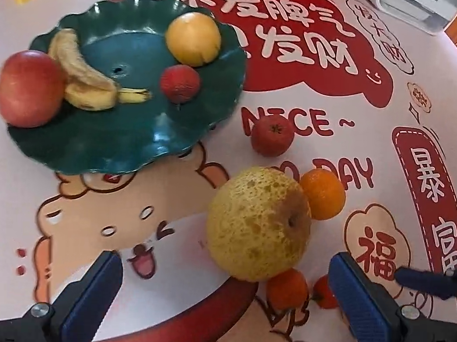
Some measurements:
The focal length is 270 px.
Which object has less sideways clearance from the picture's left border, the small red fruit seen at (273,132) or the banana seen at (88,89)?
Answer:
the banana
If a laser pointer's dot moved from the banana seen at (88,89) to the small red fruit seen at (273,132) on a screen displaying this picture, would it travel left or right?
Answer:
right
